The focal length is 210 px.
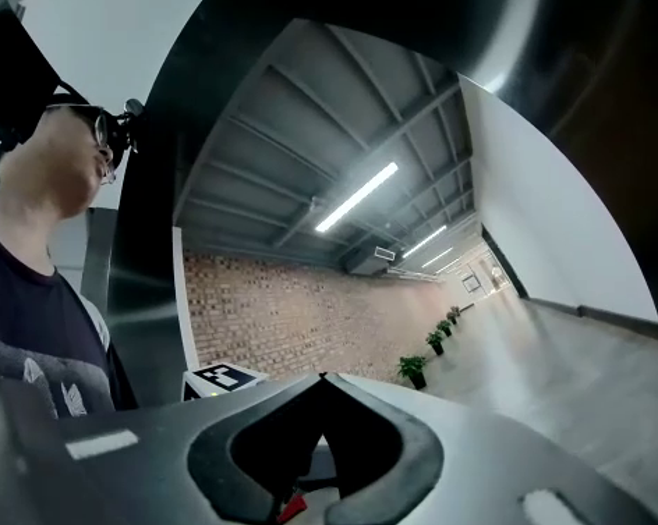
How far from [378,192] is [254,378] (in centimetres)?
295.7

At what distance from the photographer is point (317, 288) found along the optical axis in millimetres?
3326

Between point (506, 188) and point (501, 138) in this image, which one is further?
point (506, 188)

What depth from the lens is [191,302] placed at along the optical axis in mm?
1754

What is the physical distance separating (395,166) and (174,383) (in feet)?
8.562

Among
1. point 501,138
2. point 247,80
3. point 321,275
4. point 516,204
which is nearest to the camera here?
point 247,80

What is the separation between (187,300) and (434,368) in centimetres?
385.6

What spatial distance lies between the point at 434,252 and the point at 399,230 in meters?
1.300

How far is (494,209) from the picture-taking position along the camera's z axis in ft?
10.216

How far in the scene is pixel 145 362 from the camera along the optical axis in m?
0.961

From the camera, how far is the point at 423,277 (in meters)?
4.706

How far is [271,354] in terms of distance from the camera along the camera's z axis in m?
2.059

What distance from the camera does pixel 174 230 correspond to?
6.380 feet

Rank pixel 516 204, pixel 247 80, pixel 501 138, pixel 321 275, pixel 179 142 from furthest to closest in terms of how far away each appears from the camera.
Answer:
pixel 321 275, pixel 516 204, pixel 501 138, pixel 179 142, pixel 247 80

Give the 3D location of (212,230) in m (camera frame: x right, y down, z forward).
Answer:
(-1.341, -0.379, 2.257)

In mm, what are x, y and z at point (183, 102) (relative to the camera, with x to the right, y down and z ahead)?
(-1085, -1220, 1189)

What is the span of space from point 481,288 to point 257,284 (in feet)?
14.176

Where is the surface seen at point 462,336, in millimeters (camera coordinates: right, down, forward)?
(2719, 1485, 3766)

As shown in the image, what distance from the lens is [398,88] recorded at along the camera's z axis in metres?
1.684

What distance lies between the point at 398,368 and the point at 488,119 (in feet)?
13.086

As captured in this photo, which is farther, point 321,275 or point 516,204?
point 321,275

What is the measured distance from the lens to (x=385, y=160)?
7.650 feet
